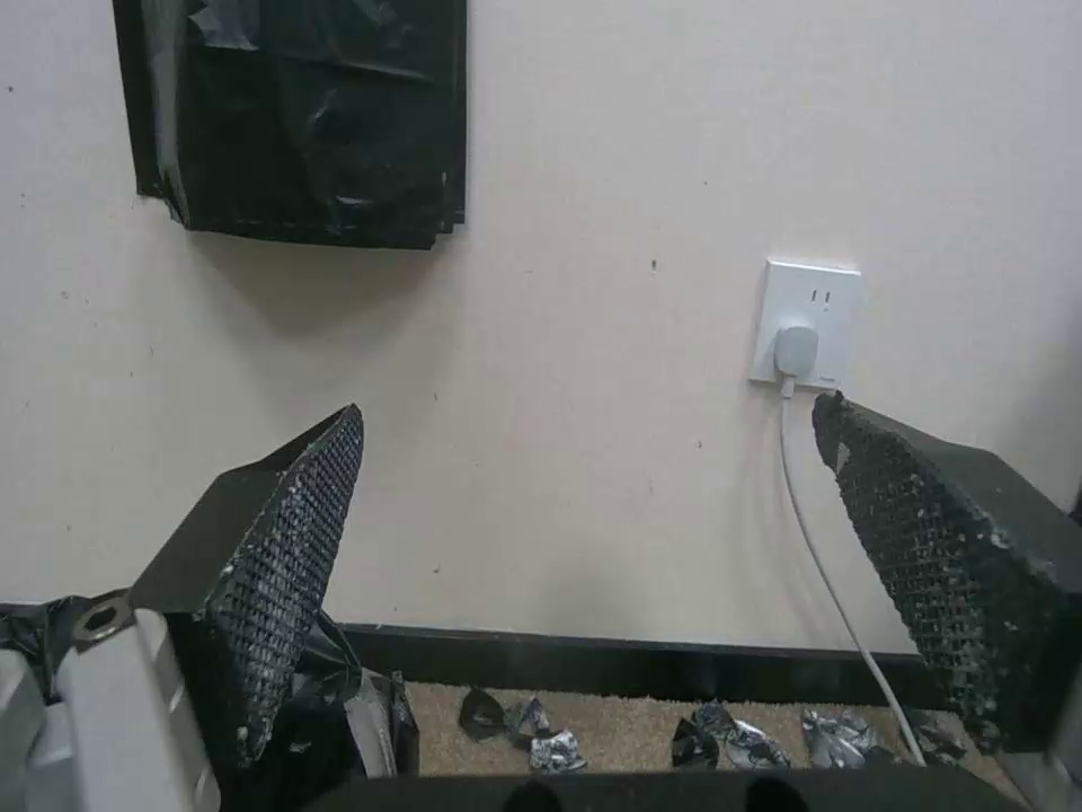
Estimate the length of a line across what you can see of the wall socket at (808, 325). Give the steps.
True size ~ 9.3 cm
Edges: (759, 318), (850, 332)
Apparent size = sqrt((850 - 759)**2 + (332 - 318)**2) = 92 px
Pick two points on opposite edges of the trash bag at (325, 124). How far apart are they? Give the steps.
True size ~ 29.5 cm
Edges: (129, 124), (466, 124)
Apparent size = 466 - 129 = 337 px
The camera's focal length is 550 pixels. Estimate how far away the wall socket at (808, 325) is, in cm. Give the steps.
Depth = focal length * true size / apparent size = 550 * 9.3 / 92 = 55.6 cm
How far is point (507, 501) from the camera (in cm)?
57.9
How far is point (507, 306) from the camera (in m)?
0.524
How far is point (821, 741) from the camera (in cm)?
57.3
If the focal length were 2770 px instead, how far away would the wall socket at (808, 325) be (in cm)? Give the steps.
Depth = focal length * true size / apparent size = 2770 * 9.3 / 92 = 280.0 cm
